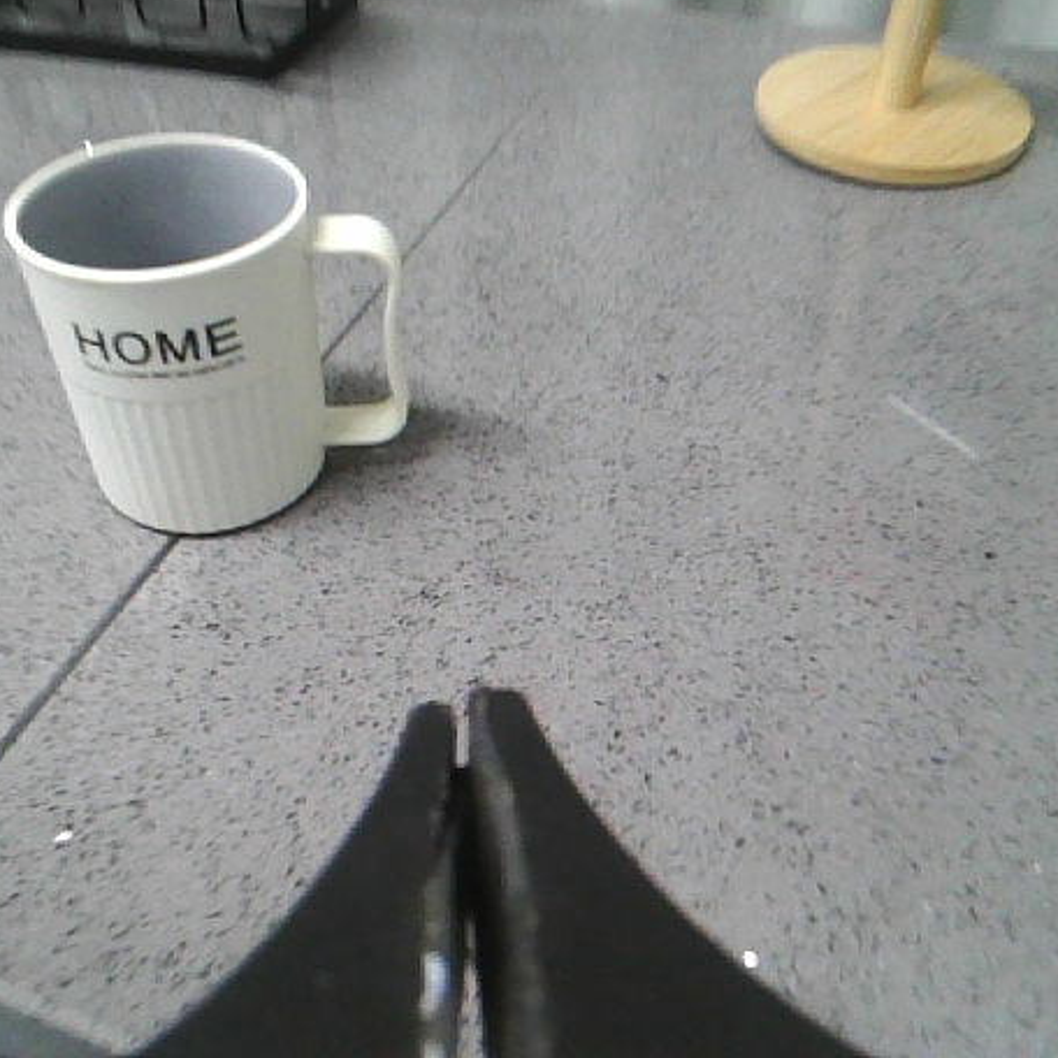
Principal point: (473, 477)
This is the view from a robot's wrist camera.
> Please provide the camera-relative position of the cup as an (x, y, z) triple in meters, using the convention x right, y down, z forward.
(-0.094, -0.071, 0.349)
